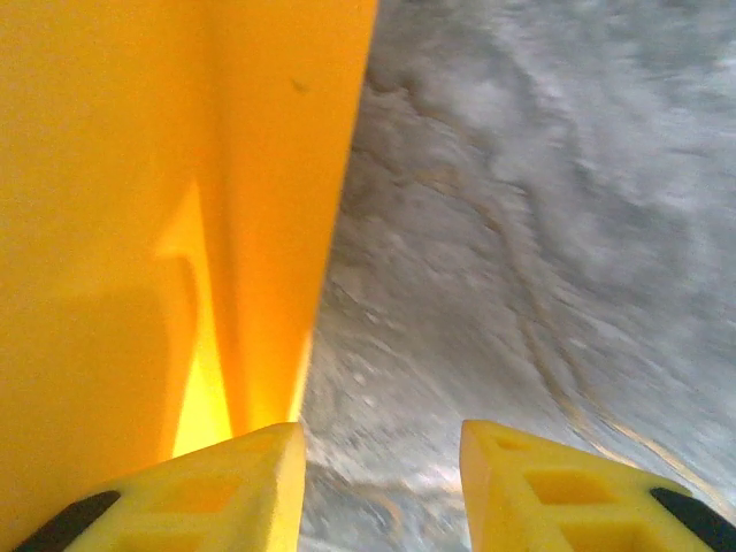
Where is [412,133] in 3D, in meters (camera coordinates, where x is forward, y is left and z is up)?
(0.104, -0.009, 0.033)

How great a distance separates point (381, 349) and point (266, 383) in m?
0.03

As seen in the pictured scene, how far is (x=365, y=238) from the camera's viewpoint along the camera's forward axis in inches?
4.40

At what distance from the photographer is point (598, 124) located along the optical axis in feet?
0.31

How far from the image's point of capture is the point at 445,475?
0.12 m

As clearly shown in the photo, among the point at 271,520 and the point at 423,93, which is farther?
the point at 423,93

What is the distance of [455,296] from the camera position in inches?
4.26

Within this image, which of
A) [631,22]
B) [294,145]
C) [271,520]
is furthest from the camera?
[294,145]

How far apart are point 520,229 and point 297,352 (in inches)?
2.56

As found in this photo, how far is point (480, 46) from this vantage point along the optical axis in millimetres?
97

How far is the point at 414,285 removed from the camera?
11.0 cm

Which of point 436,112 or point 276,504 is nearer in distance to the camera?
point 276,504

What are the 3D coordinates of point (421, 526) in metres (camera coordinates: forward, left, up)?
(0.122, -0.013, -0.068)

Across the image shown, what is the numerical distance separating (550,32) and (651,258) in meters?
0.05

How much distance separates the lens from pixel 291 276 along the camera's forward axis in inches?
4.60

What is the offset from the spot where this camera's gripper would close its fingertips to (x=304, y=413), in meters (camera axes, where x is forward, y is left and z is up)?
(0.033, 0.021, -0.003)

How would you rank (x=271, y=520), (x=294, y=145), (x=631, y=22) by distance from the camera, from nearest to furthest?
(x=271, y=520), (x=631, y=22), (x=294, y=145)

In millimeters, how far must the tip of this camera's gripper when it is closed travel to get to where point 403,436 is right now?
28

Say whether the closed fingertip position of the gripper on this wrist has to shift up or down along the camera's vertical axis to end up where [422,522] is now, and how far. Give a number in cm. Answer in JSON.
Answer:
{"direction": "down", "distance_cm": 3.2}

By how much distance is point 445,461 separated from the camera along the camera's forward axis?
0.12 m

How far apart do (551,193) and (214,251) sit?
0.267 feet

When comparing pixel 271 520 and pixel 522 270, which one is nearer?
pixel 271 520

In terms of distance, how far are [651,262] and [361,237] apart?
6.5cm

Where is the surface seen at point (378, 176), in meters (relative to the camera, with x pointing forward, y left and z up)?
(0.108, -0.001, 0.024)

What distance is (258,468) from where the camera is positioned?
0.227 feet

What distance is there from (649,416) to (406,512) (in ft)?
0.22

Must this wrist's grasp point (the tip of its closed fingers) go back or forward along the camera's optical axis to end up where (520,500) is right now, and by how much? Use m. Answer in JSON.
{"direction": "back", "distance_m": 0.033}
